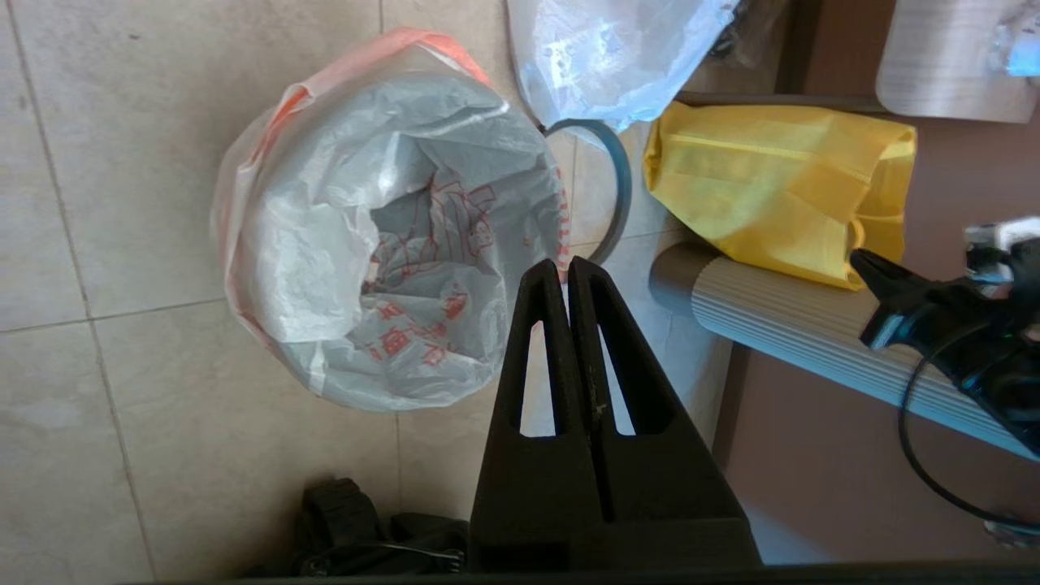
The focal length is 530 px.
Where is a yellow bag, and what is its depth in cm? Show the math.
Position in the image: (782, 177)
Edge pixels: (644, 163), (902, 211)
Apparent span = sqrt((902 - 644)**2 + (211 - 163)**2) = 262 px
True span ~ 35.6 cm
Depth = focal length * true span / apparent span = 530 * 35.6 / 262 = 72.0 cm
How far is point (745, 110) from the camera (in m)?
0.726
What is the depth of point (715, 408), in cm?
130.1
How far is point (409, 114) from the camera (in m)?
0.337
